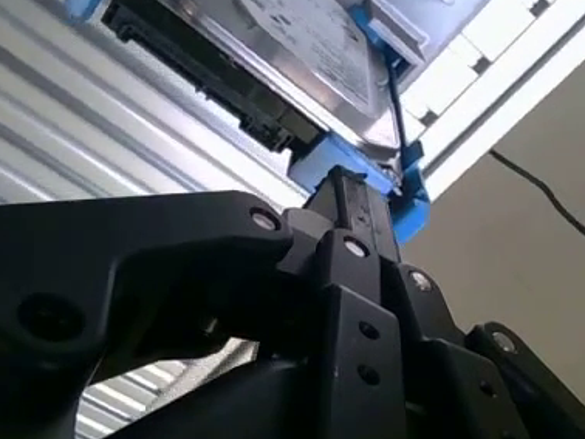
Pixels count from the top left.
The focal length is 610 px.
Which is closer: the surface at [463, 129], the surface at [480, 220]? surface at [463, 129]
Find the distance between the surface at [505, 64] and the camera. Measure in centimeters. 32.2
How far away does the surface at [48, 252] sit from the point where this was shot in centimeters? 7.8
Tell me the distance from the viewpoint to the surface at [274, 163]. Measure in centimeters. 35.7
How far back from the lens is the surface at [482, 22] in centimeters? 30.8
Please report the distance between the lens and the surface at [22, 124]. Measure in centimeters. 34.9
